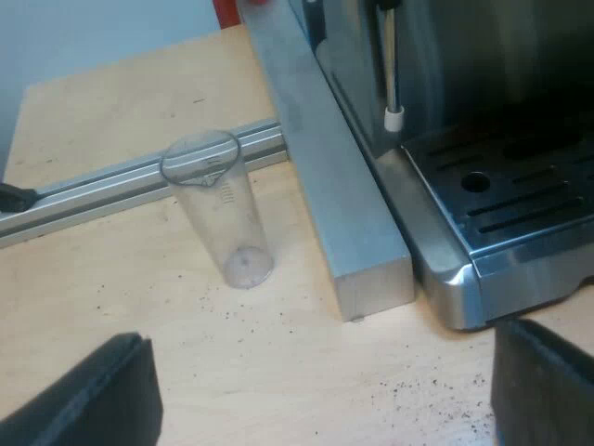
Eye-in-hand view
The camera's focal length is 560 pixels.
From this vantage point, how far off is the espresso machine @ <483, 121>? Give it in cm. Looks like 40.3 cm.
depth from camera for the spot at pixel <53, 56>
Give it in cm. 74.6 cm, roughly.
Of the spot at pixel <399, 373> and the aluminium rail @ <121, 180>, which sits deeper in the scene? That's the aluminium rail @ <121, 180>.
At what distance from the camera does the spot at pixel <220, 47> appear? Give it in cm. Roughly 65.9 cm from the viewpoint.
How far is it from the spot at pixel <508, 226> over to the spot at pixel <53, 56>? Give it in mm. Close to 650 mm.
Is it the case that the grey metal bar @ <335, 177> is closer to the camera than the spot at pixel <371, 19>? Nope.
